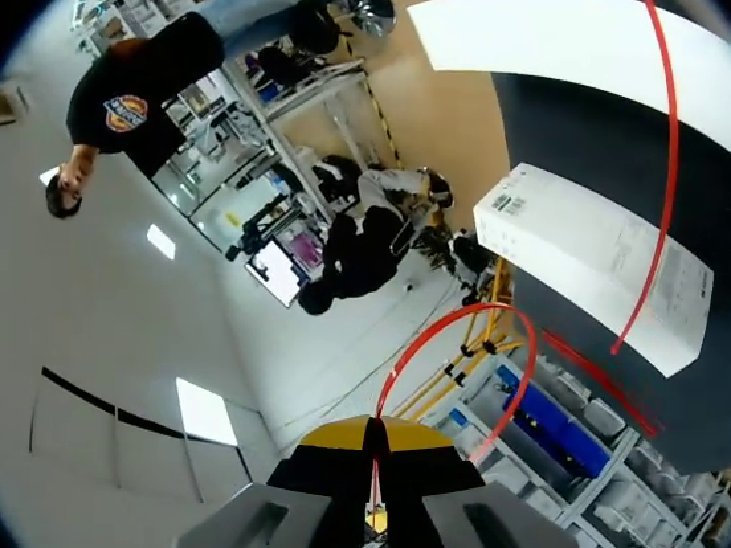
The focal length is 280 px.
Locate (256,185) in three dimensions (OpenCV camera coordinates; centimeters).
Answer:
(-217.2, -177.9, 508.9)

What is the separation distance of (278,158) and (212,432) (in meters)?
2.182

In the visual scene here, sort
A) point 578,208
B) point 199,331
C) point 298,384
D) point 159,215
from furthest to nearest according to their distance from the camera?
point 159,215 > point 199,331 > point 298,384 > point 578,208

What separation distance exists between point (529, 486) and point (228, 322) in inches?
172.00

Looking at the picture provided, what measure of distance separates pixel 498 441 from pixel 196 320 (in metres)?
3.580

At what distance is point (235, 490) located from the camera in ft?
4.752

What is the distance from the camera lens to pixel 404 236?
5.673 feet

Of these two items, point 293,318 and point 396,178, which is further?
point 293,318

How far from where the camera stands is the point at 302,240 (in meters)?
2.363

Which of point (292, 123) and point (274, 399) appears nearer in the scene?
point (274, 399)

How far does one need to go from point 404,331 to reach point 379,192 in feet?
4.615

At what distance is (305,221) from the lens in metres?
2.752

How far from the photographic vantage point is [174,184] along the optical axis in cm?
433.6

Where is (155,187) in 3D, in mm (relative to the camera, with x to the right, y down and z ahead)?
(-4100, -1790, 4142)

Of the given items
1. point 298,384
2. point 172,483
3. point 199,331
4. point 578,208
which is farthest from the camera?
point 199,331

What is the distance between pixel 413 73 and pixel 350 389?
257.2cm

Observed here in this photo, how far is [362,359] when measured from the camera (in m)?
2.654

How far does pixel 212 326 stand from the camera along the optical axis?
348.4 centimetres

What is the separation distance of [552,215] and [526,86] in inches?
5.56

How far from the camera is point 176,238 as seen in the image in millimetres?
4399

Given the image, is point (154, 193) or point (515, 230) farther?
point (154, 193)

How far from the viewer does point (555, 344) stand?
19.52 inches

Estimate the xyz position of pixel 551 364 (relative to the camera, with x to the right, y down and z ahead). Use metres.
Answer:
(1.360, 0.638, 1.633)
